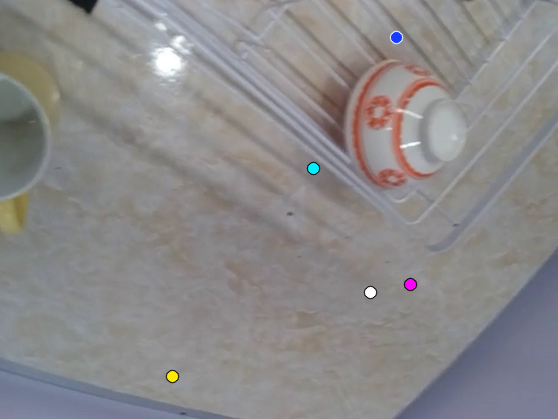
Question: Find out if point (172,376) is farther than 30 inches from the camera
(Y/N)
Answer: N

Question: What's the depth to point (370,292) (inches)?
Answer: ~21.2 inches

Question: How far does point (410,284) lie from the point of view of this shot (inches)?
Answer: ~21.9 inches

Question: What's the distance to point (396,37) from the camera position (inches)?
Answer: ~15.0 inches

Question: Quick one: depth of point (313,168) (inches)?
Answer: ~16.6 inches

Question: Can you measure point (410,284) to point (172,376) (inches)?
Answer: ~12.5 inches

